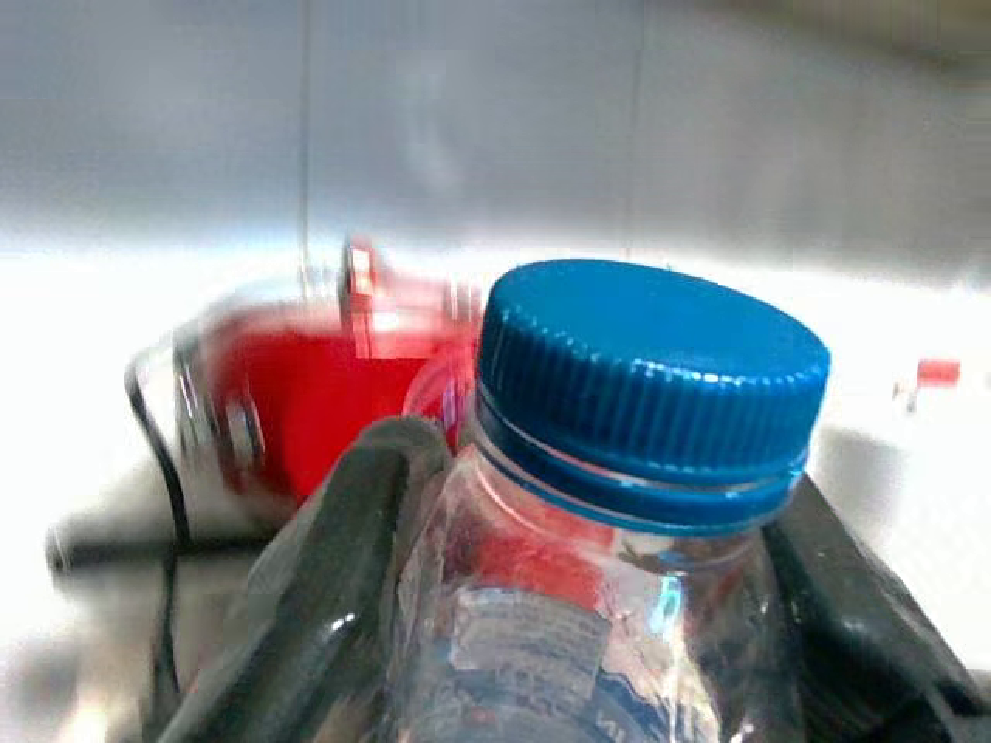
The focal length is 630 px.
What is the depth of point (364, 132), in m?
0.467
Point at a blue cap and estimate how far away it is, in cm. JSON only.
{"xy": [655, 393], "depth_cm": 5.3}
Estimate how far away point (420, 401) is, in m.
0.261
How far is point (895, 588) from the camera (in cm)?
6.3
